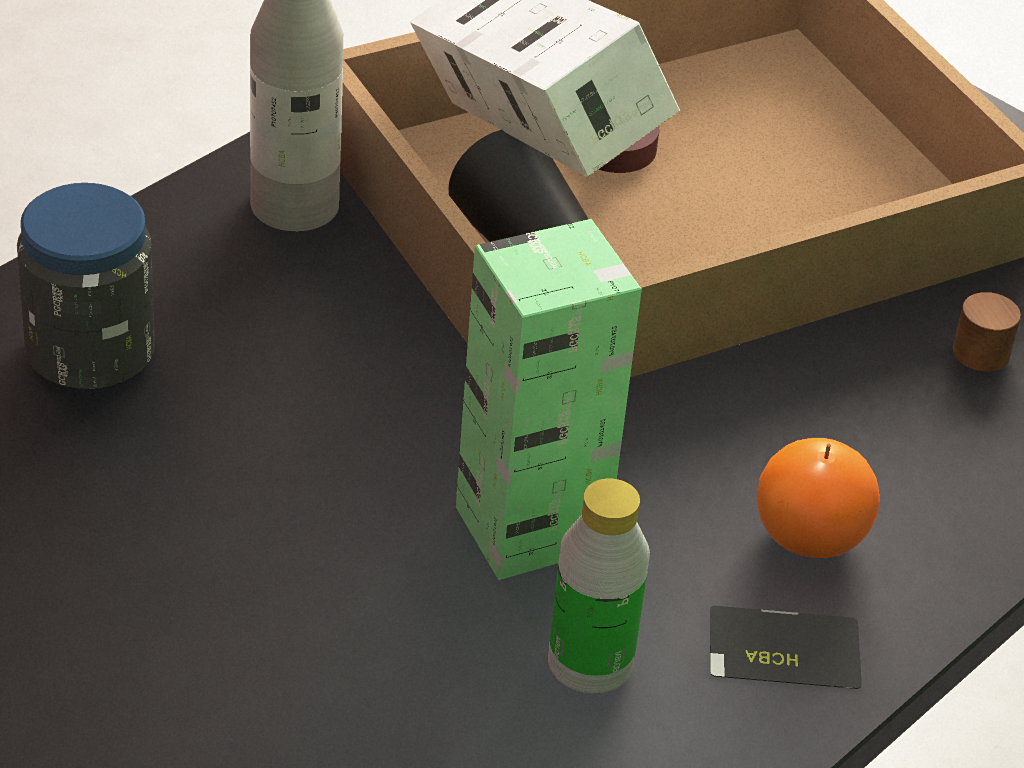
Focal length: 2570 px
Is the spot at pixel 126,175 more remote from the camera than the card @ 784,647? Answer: Yes.
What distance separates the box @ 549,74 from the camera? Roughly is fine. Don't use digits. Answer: One hundred fifty-seven centimetres.
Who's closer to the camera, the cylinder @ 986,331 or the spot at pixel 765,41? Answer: The cylinder @ 986,331.
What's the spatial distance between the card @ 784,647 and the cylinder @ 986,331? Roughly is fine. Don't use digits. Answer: Twenty-nine centimetres.
